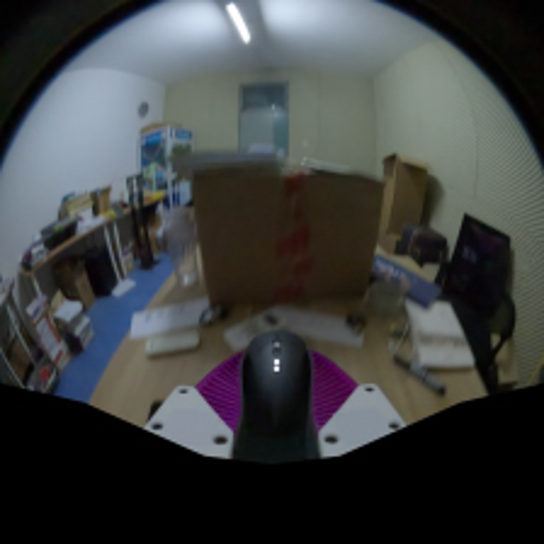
Q1. Which is nearer to the camera, would you say: point 207,290 or point 321,151?
A1. point 207,290

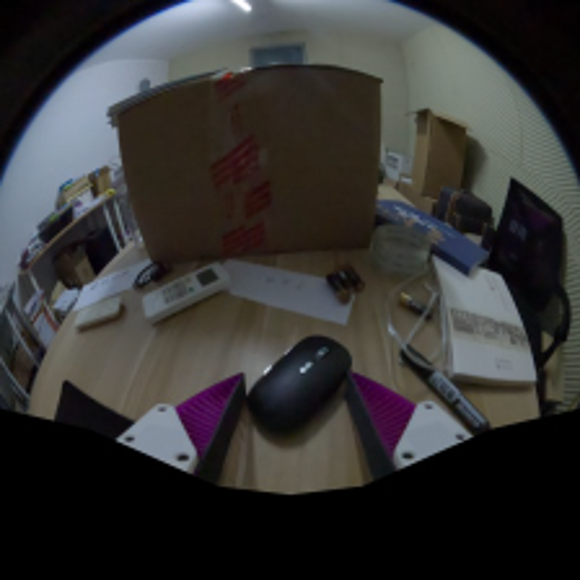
Q2. Which is nearer to the camera, would you say: point 358,464 or point 205,402?
A2. point 205,402

